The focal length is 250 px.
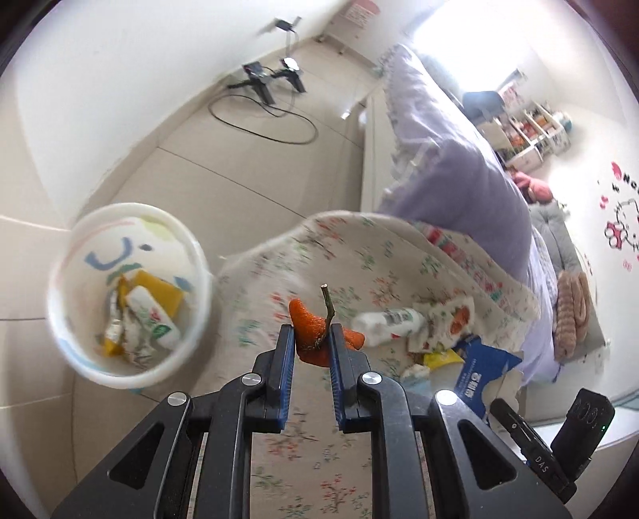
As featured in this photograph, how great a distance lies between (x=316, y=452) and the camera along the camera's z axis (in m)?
0.207

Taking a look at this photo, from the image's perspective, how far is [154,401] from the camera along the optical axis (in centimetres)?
36.9

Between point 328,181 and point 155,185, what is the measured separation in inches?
23.63

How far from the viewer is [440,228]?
11.66 inches

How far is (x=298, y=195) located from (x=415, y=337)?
1.953 ft

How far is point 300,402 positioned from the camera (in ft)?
0.724

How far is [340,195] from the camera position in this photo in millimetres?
874

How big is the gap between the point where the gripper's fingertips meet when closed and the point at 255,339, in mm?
110

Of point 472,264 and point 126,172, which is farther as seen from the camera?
point 126,172

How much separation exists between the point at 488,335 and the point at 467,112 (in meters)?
2.200

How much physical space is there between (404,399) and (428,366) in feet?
0.907

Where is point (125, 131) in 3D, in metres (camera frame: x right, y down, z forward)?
(-0.427, -0.312, 0.368)

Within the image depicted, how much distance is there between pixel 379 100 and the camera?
1.074 m

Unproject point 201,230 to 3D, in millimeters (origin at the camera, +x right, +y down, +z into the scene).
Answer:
(-282, -98, 570)

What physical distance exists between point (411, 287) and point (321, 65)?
189.2 centimetres

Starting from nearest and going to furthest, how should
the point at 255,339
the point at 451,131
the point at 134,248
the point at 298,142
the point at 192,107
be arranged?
the point at 255,339 → the point at 134,248 → the point at 451,131 → the point at 192,107 → the point at 298,142

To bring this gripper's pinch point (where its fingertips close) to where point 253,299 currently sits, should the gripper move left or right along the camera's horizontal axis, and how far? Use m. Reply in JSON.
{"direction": "left", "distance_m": 0.060}

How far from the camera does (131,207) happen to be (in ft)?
0.688

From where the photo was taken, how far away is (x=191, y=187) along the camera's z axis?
0.588 m

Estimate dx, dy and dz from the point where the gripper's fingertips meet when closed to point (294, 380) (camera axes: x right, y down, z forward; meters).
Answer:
(-0.018, 0.076, 0.096)

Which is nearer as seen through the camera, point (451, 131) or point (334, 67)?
point (451, 131)

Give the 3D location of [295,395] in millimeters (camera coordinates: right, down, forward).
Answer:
(-17, 125, 221)

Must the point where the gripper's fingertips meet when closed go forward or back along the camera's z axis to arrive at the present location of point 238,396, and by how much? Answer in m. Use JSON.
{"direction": "back", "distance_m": 0.062}

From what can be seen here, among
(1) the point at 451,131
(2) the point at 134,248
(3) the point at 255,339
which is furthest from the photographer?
(1) the point at 451,131

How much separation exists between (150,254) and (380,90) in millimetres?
1477

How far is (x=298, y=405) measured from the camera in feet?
0.717
